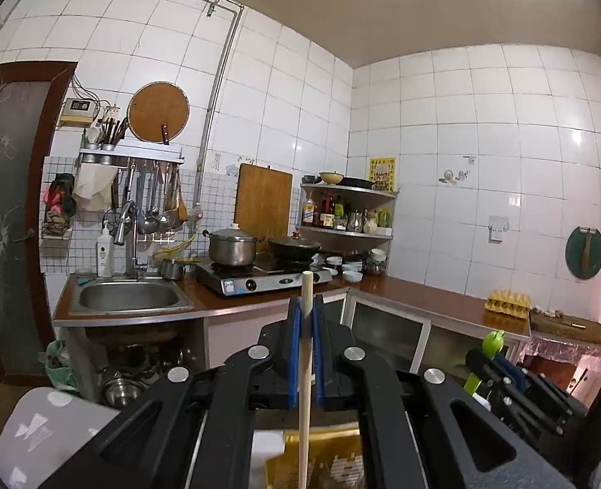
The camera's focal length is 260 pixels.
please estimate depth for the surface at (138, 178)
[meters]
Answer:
1.12
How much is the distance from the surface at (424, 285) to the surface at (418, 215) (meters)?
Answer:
0.53
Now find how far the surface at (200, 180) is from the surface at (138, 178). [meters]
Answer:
0.38
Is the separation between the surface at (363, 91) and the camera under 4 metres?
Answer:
yes
